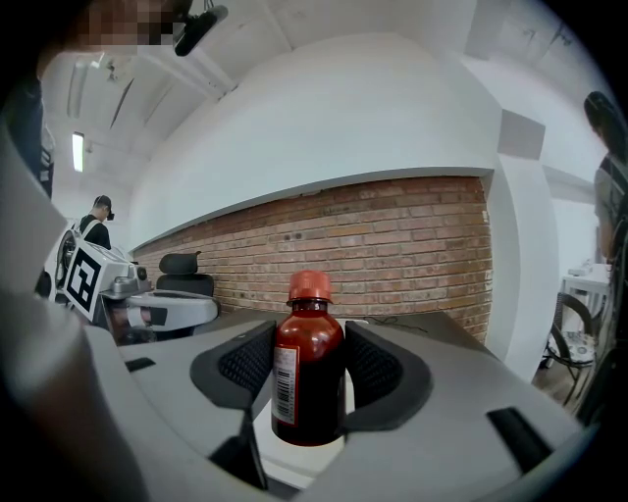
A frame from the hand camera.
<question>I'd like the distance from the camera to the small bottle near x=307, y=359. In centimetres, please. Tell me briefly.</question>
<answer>The small bottle near x=307, y=359 sits 7.6cm from the camera.</answer>
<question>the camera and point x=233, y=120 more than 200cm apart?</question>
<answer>Nope</answer>
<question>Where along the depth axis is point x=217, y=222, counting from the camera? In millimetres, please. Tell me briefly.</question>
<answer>The estimated depth of point x=217, y=222 from the camera is 1077mm.</answer>
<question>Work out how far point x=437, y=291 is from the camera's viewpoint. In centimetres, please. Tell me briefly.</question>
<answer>The distance from the camera to point x=437, y=291 is 59.6cm.</answer>
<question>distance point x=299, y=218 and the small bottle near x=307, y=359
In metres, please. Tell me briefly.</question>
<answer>Going straight from point x=299, y=218 to the small bottle near x=307, y=359 covers 0.806m.</answer>
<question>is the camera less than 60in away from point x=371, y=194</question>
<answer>Yep</answer>
